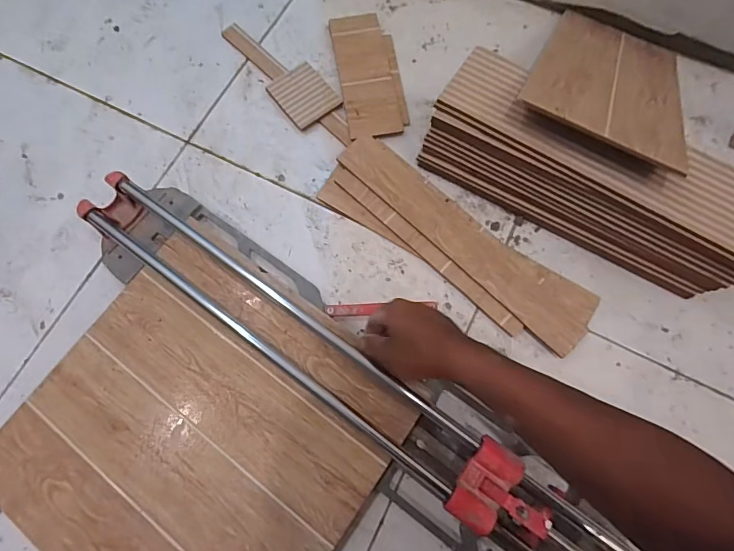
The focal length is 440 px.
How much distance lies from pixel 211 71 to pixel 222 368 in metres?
0.49

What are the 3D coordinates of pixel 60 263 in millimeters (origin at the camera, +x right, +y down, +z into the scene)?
(-441, -17, 604)

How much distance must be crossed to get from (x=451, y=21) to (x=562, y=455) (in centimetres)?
68.6

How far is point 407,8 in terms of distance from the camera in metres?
0.74

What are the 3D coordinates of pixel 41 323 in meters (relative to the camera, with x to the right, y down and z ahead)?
(-0.442, 0.064, 0.573)

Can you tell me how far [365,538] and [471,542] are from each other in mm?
120

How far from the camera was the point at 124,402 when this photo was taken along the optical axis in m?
0.52

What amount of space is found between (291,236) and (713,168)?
0.51 m

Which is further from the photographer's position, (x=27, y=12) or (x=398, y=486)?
(x=27, y=12)

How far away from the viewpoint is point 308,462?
504 millimetres

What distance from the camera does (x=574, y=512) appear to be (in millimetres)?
445

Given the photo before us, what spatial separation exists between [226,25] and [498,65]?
47.5 centimetres

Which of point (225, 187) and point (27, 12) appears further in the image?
point (27, 12)

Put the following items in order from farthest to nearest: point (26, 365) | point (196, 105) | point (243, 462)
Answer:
point (196, 105) > point (26, 365) > point (243, 462)

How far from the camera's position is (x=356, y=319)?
0.58 m

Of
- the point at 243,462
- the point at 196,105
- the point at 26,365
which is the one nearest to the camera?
the point at 243,462

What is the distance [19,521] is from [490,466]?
1.731 ft

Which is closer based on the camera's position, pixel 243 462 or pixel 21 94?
pixel 243 462

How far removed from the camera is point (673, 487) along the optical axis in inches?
11.64

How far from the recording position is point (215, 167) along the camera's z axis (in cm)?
64.8

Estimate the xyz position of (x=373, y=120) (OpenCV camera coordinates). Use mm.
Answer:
(8, -232, 644)

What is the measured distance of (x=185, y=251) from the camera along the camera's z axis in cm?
57.5

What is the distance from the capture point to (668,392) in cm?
56.1
